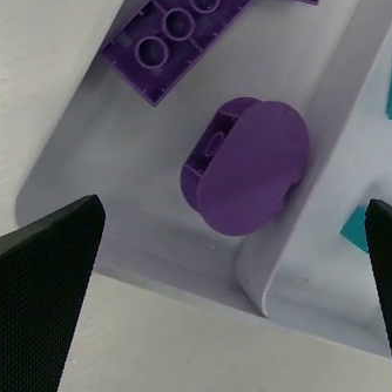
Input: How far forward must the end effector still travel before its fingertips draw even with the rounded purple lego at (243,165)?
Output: 1.4 inches
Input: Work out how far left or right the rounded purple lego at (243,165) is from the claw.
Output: right 0.1 inches
